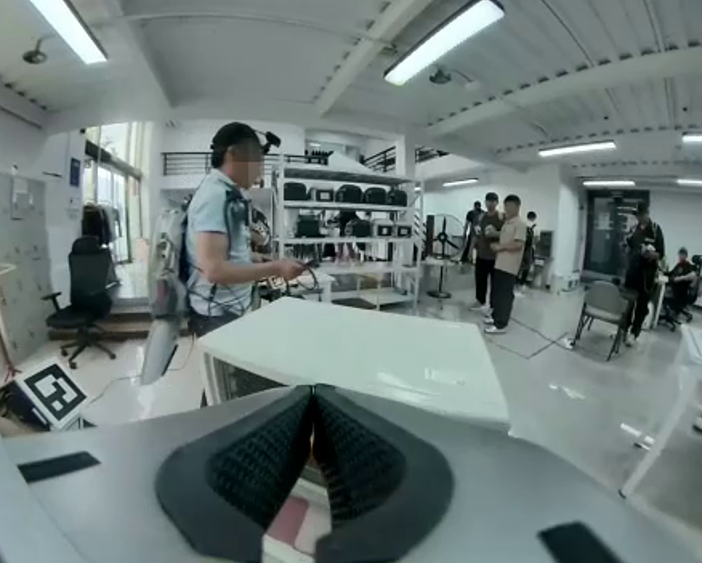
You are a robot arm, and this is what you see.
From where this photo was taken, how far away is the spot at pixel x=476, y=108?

2.75 m

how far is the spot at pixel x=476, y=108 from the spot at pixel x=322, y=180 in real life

2.42 m

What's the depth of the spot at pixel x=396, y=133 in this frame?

3.43 m

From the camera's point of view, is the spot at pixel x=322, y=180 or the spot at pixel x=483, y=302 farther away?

The spot at pixel x=483, y=302

